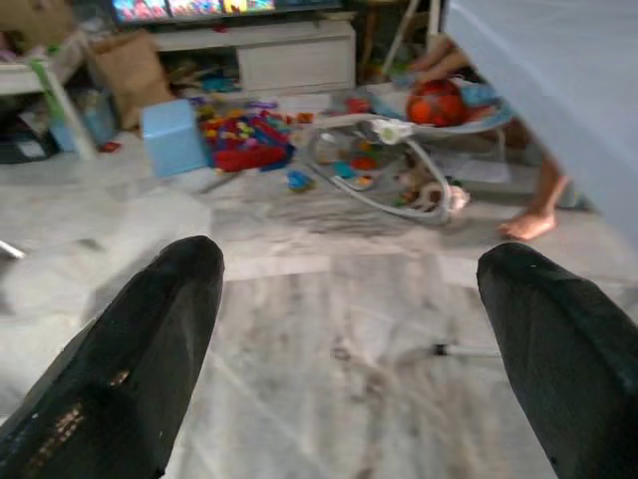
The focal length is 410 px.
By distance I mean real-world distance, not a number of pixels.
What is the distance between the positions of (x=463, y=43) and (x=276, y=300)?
0.737m

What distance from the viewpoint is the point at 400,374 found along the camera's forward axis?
2.936 feet

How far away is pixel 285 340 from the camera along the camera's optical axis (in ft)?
3.194

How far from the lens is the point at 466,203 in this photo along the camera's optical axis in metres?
1.260

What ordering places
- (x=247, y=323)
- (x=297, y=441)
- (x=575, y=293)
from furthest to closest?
(x=247, y=323), (x=297, y=441), (x=575, y=293)

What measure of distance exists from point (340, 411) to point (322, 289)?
0.325m

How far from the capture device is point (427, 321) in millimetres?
984

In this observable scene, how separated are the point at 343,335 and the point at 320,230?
0.387 metres

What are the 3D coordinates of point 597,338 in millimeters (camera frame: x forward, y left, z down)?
(63, -44, 16)

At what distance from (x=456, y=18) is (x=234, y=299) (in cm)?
81.0

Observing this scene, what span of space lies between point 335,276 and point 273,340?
248 millimetres

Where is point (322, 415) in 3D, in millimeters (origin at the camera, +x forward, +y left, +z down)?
(844, -9, 376)

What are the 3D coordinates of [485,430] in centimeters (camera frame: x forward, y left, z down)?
(80.8, -33.7, 39.1)

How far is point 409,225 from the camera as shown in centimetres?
124.5

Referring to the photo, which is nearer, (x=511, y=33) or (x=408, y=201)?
(x=511, y=33)

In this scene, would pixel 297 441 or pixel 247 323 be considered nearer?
pixel 297 441

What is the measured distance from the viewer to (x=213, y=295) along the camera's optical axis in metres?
0.096

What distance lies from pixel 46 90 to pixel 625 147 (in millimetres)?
1742

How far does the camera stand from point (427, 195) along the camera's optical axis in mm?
1255

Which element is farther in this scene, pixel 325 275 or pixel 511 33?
pixel 325 275

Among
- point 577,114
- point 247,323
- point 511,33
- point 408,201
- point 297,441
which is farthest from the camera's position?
point 408,201

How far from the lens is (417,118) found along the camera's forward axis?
120.5 centimetres

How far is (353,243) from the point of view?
3.940 ft
